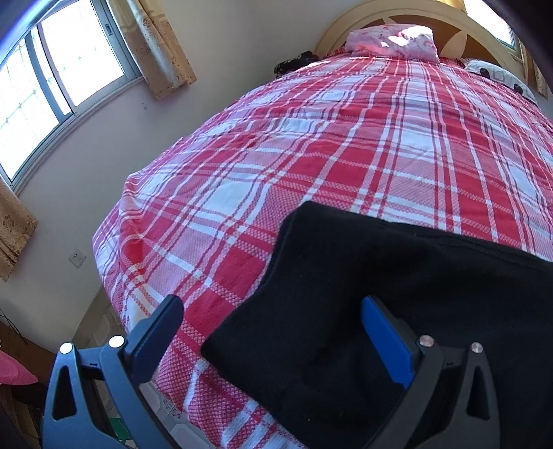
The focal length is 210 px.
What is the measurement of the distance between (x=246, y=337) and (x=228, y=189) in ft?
0.515

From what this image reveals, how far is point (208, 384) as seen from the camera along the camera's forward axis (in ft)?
0.349

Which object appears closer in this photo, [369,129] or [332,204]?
[332,204]

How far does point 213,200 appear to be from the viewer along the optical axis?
0.217 m

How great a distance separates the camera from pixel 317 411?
0.250 ft

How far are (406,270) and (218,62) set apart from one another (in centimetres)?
171.8

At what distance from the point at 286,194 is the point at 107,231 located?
0.308m

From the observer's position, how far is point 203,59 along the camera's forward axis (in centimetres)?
104.0

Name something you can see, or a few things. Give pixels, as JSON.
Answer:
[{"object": "pink pillow", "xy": [394, 43]}, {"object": "wooden headboard", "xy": [446, 31]}]

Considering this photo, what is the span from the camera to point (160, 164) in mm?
354

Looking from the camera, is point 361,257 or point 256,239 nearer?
point 361,257

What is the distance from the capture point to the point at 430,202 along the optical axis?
0.135m

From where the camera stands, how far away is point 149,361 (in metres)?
0.066

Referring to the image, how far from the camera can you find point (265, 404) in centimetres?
8.7

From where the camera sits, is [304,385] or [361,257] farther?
[361,257]

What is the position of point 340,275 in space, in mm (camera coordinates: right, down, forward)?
(39, 22, 112)

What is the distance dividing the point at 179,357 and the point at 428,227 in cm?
20.0

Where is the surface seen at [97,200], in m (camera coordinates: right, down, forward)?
(-0.964, -0.196, 0.879)
